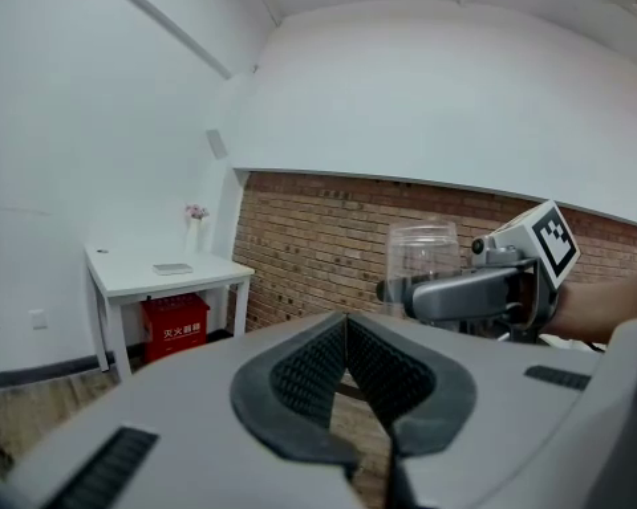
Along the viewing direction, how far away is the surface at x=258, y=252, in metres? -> Approximately 1.482 metres
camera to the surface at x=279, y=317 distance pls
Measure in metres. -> Approximately 1.451 metres
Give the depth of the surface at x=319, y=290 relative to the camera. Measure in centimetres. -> Approximately 130.5 centimetres
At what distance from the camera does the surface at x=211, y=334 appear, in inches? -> Approximately 62.1 inches
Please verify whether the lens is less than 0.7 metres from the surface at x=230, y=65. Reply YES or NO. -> NO
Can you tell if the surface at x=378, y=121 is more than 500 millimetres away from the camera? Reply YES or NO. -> YES
